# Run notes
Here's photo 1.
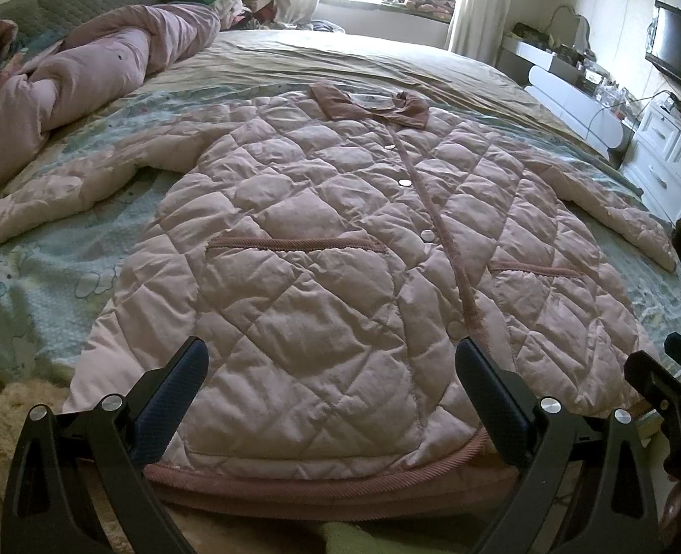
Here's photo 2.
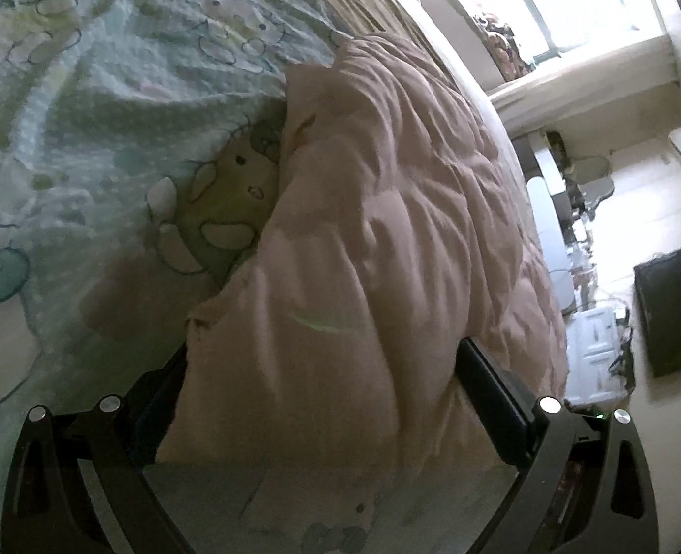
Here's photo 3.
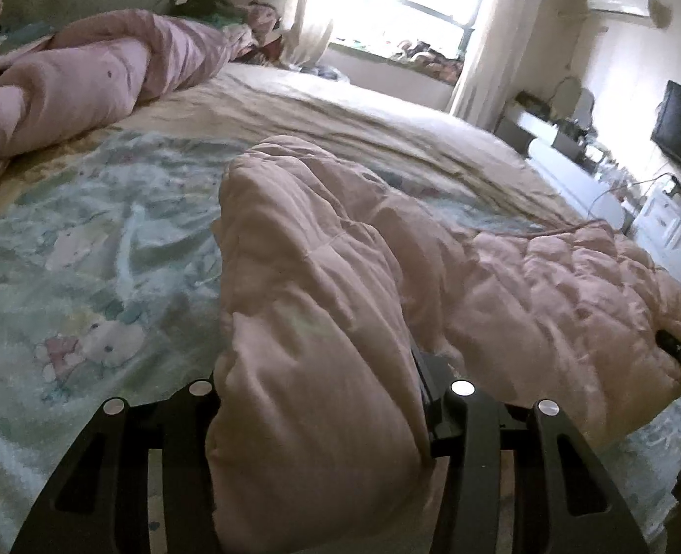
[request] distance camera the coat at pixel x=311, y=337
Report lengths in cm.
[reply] 8.3
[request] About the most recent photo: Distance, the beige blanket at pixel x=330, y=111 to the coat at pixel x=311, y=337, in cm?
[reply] 90.4
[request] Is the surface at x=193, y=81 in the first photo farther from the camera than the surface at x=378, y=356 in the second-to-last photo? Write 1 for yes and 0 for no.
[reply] 1
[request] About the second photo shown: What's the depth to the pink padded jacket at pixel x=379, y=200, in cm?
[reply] 8.2
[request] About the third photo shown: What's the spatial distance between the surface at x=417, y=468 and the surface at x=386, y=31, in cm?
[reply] 345.3
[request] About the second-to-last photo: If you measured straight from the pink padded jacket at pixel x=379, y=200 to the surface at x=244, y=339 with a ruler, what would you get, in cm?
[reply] 5.1
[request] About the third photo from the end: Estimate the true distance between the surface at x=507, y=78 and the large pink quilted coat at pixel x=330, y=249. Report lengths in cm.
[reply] 157.5
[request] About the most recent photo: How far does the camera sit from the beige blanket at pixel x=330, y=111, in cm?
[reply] 82.4
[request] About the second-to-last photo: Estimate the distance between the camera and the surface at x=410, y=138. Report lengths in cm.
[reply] 10.4
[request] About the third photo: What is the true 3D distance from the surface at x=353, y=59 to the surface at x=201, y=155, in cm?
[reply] 243.0
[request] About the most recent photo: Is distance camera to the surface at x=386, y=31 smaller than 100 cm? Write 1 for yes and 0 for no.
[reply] 0
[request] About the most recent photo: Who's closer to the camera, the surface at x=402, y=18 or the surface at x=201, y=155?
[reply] surface at x=201, y=155
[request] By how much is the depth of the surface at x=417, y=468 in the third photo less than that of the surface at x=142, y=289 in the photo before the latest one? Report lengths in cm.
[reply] 2.4
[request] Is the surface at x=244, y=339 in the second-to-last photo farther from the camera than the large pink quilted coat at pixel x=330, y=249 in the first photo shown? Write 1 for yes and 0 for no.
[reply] 0
